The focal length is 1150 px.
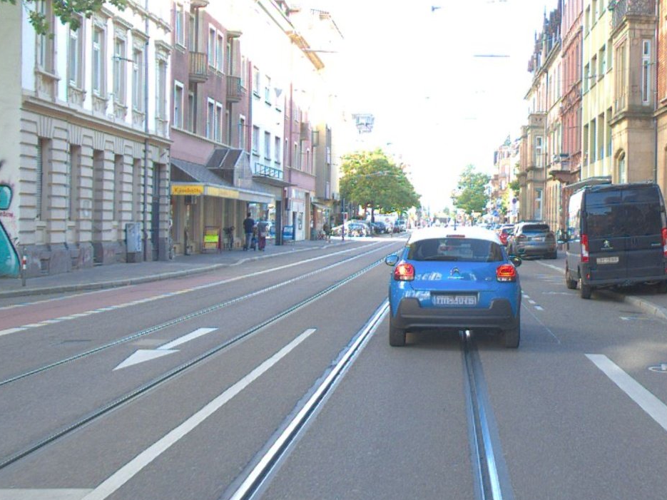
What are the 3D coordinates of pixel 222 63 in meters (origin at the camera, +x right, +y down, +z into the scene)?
(-5.26, -8.56, 56.23)

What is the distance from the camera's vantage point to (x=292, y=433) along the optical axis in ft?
28.8

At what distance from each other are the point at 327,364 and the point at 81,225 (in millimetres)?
23926

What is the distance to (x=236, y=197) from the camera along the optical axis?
51395 millimetres

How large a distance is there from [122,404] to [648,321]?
1181cm

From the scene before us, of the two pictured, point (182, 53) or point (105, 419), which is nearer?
point (105, 419)

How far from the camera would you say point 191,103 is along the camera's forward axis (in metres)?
51.4

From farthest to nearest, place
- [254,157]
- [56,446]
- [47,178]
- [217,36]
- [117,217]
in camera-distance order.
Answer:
[254,157] → [217,36] → [117,217] → [47,178] → [56,446]

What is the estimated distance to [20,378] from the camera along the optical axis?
1187 cm

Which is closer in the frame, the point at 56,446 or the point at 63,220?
the point at 56,446

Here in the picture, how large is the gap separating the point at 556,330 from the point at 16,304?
11813 mm

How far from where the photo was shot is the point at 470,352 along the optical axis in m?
14.4

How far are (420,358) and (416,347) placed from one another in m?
1.32

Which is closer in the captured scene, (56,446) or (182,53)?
(56,446)

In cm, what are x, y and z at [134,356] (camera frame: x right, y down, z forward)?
(-226, 117, 1363)

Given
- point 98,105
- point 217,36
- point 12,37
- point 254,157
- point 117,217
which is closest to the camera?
point 12,37

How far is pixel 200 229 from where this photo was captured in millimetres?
52119

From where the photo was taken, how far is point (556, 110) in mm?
75086

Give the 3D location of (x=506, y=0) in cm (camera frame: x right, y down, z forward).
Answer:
(344, -475, 2263)

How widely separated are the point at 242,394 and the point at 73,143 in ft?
82.8

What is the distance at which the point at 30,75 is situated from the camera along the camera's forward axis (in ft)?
100

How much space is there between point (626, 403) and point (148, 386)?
14.8 ft

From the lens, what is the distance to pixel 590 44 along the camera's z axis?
182 feet
